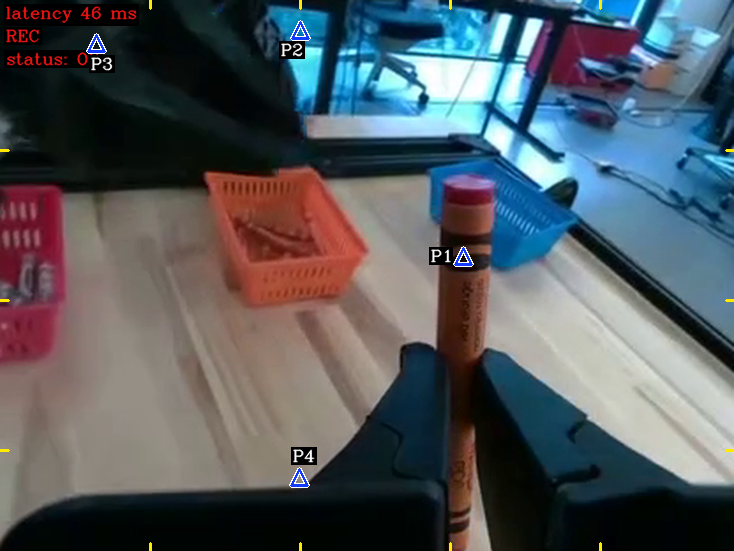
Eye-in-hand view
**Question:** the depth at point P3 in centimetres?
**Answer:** 19.4 centimetres.

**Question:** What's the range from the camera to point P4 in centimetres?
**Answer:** 38.4 centimetres.

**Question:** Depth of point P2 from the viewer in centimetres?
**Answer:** 300.1 centimetres.

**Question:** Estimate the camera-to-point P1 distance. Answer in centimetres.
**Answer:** 9.3 centimetres.

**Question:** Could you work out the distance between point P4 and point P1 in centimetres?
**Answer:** 32.7 centimetres.

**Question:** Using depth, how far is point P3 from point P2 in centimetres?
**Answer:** 306.2 centimetres.

